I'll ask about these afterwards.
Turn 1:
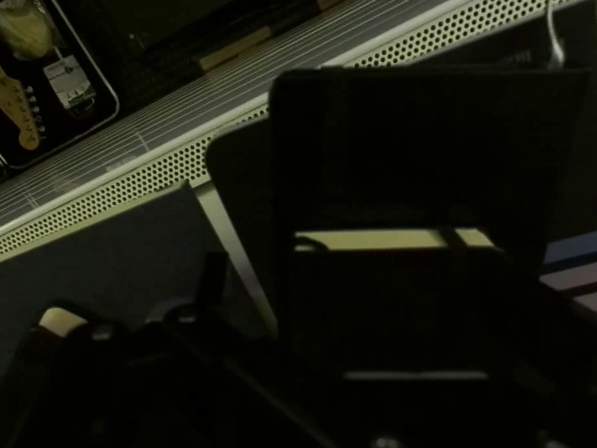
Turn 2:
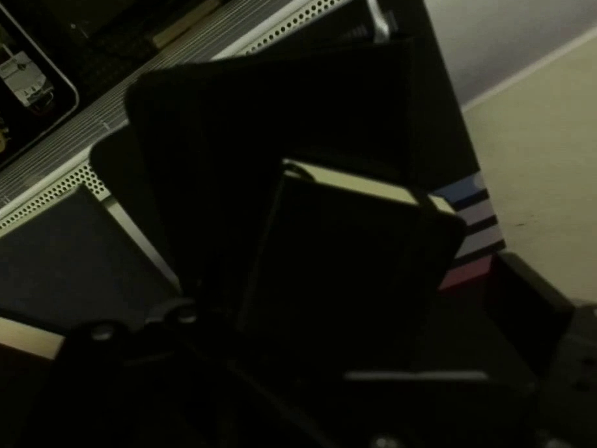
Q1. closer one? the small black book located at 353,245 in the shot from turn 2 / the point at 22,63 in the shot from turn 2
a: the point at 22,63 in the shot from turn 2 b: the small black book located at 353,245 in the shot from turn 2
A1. b: the small black book located at 353,245 in the shot from turn 2

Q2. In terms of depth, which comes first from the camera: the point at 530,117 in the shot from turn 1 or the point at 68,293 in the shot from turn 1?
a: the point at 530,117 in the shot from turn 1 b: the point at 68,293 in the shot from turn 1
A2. a: the point at 530,117 in the shot from turn 1

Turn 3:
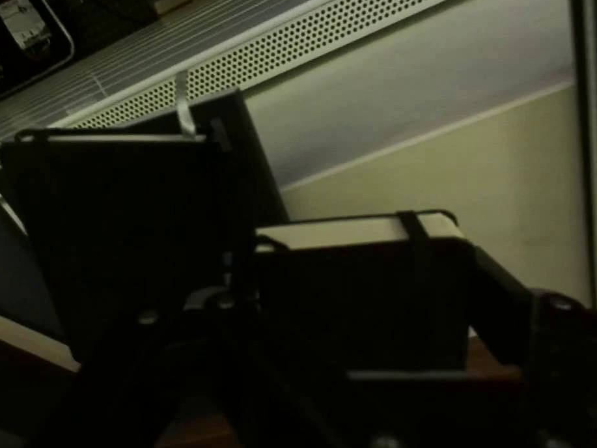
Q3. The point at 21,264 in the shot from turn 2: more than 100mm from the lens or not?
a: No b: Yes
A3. b: Yes

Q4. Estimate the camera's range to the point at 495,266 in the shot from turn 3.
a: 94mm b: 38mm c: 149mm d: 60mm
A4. c: 149mm

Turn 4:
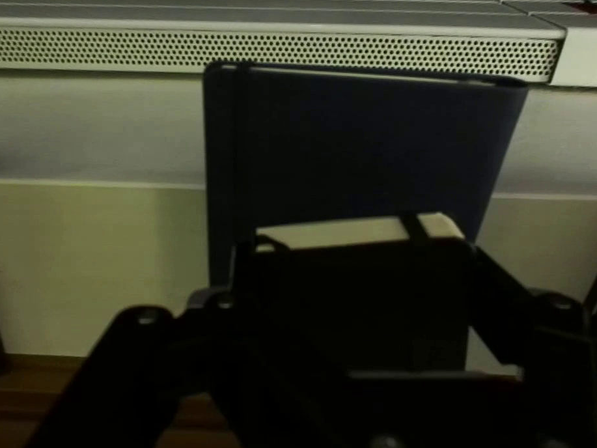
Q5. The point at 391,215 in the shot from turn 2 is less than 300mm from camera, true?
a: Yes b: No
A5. a: Yes

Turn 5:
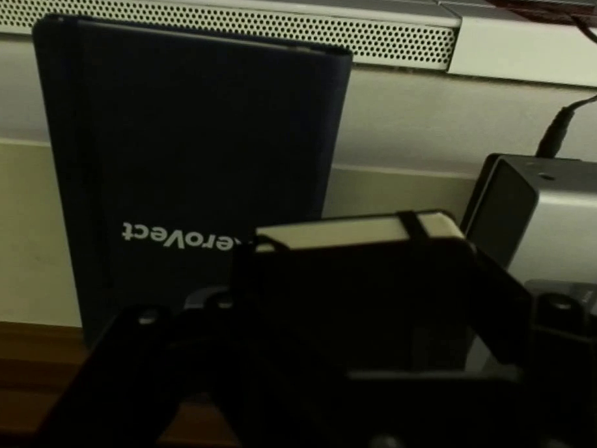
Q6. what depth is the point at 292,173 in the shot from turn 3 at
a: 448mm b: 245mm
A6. b: 245mm

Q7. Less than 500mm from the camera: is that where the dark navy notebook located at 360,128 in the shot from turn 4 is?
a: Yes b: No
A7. a: Yes

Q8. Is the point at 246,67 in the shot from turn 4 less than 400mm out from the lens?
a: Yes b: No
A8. a: Yes

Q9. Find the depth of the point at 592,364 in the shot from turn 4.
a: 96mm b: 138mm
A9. a: 96mm

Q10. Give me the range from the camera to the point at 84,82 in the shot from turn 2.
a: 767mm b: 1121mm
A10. b: 1121mm

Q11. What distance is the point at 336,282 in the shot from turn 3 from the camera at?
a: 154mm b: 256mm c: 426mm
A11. a: 154mm

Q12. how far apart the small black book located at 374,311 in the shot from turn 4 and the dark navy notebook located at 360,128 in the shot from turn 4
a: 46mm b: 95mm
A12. b: 95mm

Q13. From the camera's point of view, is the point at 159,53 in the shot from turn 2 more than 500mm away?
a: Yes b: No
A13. a: Yes

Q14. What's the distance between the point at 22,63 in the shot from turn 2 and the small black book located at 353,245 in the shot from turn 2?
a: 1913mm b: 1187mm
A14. b: 1187mm

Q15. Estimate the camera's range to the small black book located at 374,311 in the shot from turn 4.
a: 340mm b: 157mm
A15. b: 157mm

